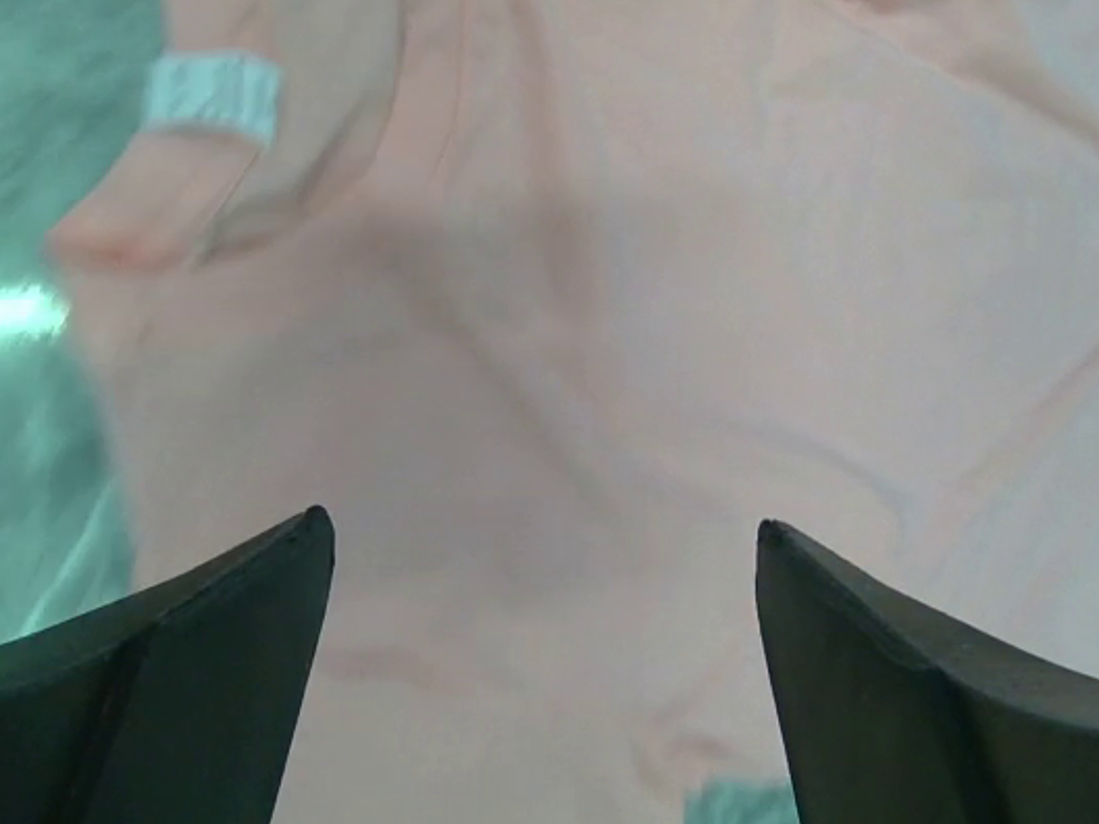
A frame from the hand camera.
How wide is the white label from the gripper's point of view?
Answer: About 2.2 cm.
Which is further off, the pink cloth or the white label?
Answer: That would be the pink cloth.
